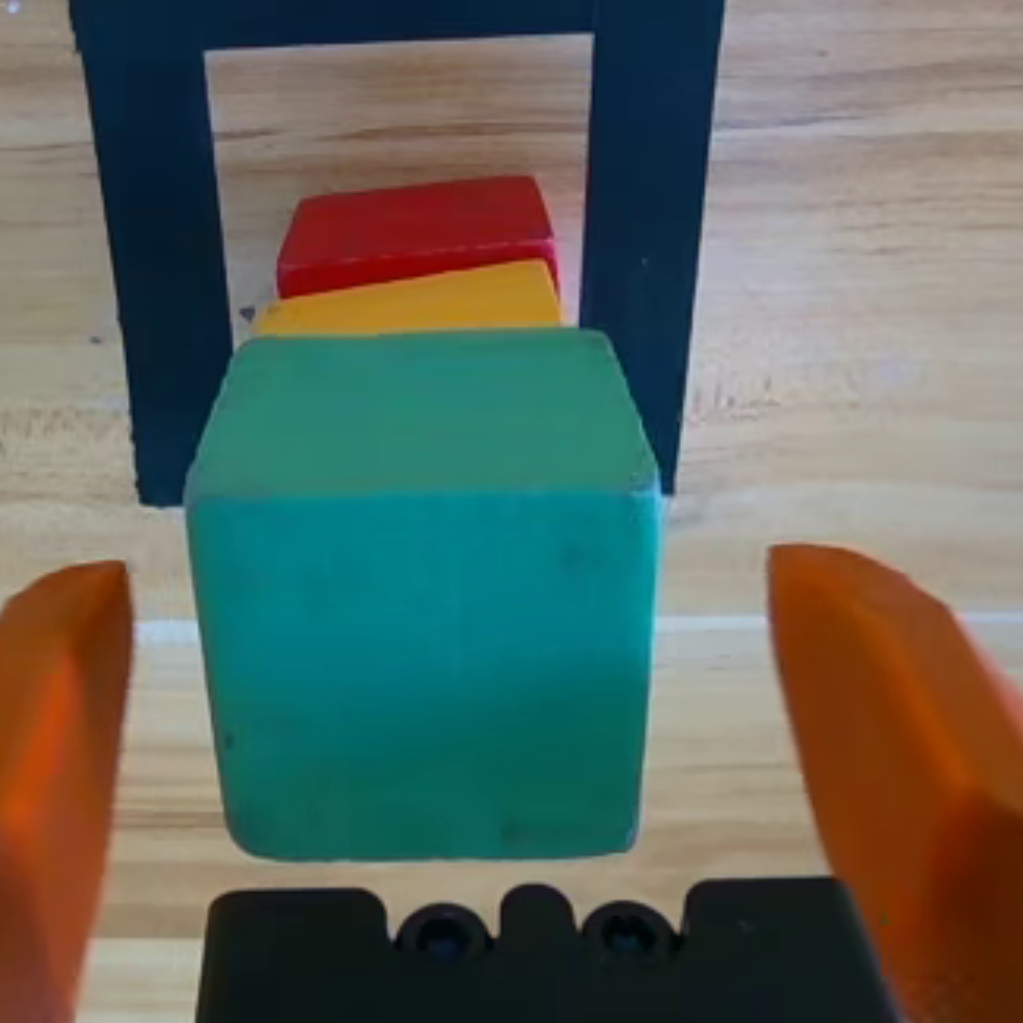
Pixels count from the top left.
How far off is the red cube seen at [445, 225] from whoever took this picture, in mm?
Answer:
around 183 millimetres
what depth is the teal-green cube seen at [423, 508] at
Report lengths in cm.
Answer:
around 10.2 centimetres
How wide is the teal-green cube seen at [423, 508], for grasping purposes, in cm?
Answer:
around 3.9 centimetres
